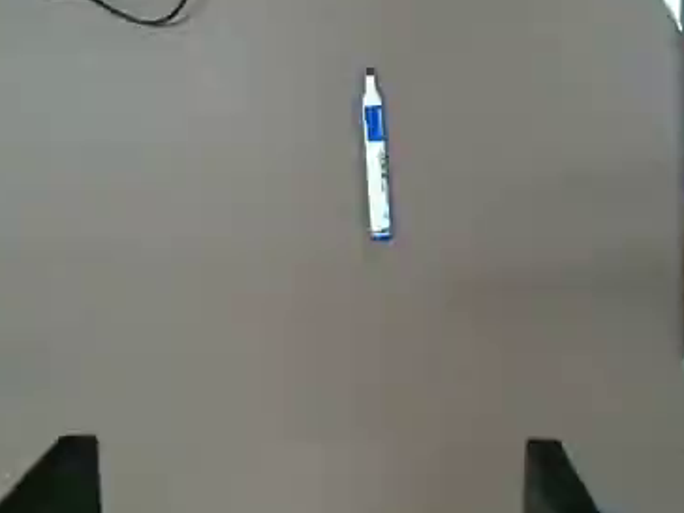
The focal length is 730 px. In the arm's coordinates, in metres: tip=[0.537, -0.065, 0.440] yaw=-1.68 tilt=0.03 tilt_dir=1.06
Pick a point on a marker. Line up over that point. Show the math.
Marker: pixel (374, 108)
Spot straight below the gripper: (370, 215)
Error right in the picture ≈ 0.004 m
Error up in the picture ≈ 0.086 m
Picture right, in the arm's axes = (cos(yaw), sin(yaw)) = (cos(-1.68), sin(-1.68)) = (-0.109, -0.994)
Picture up, in the arm's axes = (-sin(yaw), cos(yaw)) = (0.994, -0.109)
Move = error right · picture right + error up · picture up = 0.004 · (-0.109, -0.994) + 0.086 · (0.994, -0.109) = (0.085, -0.013) m
Target = tip + move = (0.537, -0.065) + (0.085, -0.013) = (0.622, -0.078) m
Distance to move = √(0.085² + (-0.013)²) = 0.086 m
Lined up to begin with (within 0.02 m)? 0.086 ≥ 0.02, so no
